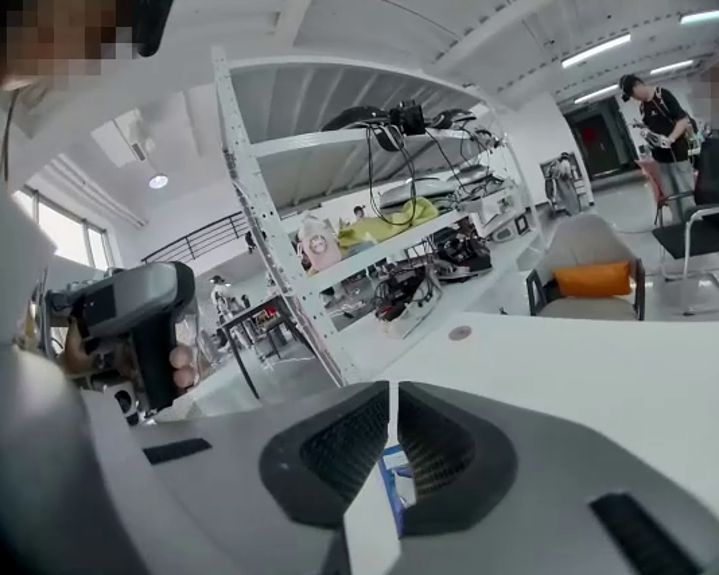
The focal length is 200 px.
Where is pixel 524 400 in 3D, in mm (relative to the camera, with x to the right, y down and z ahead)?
(232, 169, 213)

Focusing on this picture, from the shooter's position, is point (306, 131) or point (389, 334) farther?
point (306, 131)

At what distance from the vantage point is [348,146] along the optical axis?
66.4 centimetres

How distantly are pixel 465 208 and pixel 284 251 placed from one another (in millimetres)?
778

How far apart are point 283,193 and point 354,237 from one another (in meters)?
0.431

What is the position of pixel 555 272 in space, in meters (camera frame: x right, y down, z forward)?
(0.956, -0.068, 0.720)

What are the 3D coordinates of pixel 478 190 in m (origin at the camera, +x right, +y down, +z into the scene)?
(0.810, -0.679, 1.164)

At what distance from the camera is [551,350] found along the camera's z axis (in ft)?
0.816

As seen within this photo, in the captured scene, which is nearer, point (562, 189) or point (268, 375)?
point (268, 375)

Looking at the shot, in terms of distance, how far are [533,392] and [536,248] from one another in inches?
73.27

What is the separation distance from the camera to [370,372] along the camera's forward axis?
672mm

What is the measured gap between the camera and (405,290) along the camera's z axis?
102.0cm

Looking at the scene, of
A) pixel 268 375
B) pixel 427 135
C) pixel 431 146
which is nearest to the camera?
pixel 427 135

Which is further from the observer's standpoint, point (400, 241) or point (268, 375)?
point (268, 375)

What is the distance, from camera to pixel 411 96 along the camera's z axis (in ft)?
3.265

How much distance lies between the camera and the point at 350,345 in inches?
37.86

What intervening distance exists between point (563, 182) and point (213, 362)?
8.094m

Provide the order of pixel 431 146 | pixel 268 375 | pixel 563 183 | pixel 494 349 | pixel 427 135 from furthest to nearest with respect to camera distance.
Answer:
pixel 563 183 > pixel 268 375 > pixel 431 146 > pixel 427 135 > pixel 494 349

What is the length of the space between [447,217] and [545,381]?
0.736 m

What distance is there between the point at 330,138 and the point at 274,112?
1.770 feet

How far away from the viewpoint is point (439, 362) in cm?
39.9

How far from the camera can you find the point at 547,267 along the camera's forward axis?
0.743 meters

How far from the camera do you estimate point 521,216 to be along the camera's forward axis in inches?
51.87
